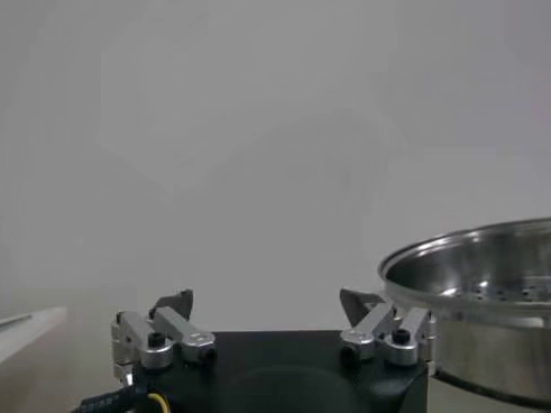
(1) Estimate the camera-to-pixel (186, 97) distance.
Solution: 64.3cm
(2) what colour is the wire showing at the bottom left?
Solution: there's a yellow wire next to a black cable.
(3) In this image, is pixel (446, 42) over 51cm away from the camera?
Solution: yes
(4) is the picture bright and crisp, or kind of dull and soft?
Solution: it's fairly dull and a bit soft, with flat grey light.
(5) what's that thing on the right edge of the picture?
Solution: a metal steamer pot with holes inside
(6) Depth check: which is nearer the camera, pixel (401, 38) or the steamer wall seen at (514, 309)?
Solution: the steamer wall seen at (514, 309)
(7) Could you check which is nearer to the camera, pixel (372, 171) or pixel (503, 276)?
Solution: pixel (503, 276)
